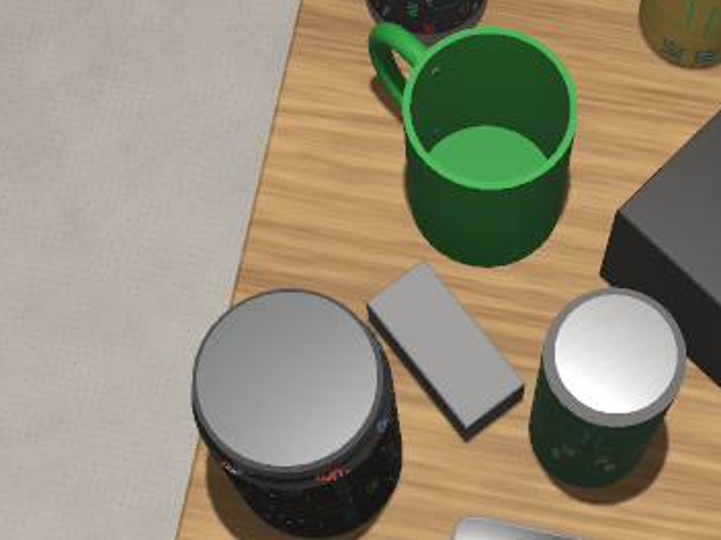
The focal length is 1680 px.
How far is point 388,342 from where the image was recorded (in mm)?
746

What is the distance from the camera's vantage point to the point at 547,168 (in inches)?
26.15

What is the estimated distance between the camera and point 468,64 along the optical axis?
70.9 centimetres

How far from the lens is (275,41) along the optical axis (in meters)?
1.672

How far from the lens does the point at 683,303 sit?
691mm
